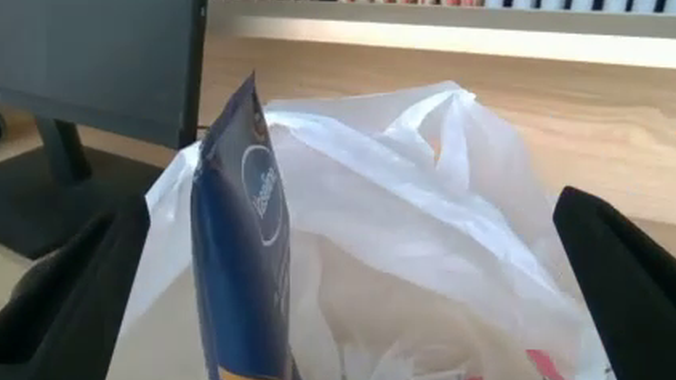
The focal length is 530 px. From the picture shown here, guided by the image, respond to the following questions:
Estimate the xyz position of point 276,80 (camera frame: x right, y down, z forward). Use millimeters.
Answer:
(-66, -116, 569)

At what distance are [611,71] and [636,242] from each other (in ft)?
1.34

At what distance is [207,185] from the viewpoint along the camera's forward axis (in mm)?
127

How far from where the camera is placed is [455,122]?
0.28m

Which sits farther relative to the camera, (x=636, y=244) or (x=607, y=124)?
(x=607, y=124)

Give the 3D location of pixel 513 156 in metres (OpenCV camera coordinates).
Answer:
(0.092, -0.017, 0.279)

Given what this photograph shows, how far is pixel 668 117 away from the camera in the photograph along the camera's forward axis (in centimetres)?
45.0

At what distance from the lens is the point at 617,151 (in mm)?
471

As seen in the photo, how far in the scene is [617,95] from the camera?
0.46 meters

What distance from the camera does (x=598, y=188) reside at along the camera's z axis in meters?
0.49

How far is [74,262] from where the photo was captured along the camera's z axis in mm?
91

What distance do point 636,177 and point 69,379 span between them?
1.653 feet

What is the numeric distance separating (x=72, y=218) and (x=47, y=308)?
1.486 feet

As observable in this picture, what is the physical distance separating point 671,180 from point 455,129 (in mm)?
301

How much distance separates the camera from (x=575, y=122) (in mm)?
475

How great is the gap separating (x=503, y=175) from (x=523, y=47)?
19.3 centimetres

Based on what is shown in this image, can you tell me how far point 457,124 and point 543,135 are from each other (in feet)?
0.82

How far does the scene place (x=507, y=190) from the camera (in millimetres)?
278

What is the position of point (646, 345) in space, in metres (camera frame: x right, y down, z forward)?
(0.052, 0.026, 0.088)
